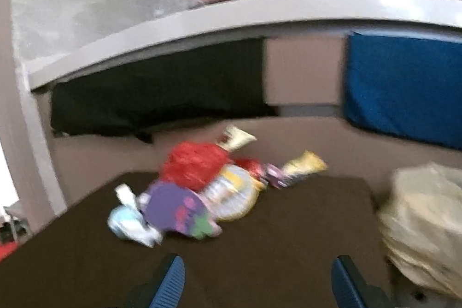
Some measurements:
Question: For a two-finger grasp, how wide is the red wrapper at 190,166? No need to be exact.
Answer: 3 inches

Question: Which is the far one, the trash at 448,226 or the blue cushion?
Answer: the blue cushion

